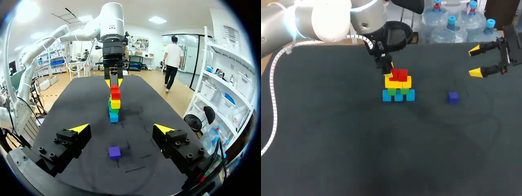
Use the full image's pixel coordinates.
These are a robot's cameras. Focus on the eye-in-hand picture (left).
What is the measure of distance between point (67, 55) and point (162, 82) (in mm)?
4505

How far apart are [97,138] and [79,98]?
298 millimetres

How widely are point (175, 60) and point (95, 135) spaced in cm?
227.7

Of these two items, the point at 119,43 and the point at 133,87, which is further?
the point at 133,87

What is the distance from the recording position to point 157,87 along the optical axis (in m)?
2.525

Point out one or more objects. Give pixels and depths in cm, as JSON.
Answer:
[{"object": "purple cube", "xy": [114, 152], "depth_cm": 19.6}]

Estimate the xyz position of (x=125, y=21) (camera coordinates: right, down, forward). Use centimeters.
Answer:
(-1.6, -363.3, 310.8)

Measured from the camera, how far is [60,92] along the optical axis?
1903 millimetres

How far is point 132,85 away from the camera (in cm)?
65.5

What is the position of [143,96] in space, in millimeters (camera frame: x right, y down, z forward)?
(109, 5, 527)

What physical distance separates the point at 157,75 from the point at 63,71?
4683 mm

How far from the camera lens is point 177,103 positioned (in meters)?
1.841

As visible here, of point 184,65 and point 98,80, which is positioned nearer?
point 98,80

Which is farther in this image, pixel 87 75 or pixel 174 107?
pixel 87 75

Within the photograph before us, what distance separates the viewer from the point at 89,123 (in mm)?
314

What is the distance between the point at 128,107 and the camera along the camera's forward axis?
426mm

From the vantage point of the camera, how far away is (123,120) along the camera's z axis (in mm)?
346

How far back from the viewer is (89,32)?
0.267 meters
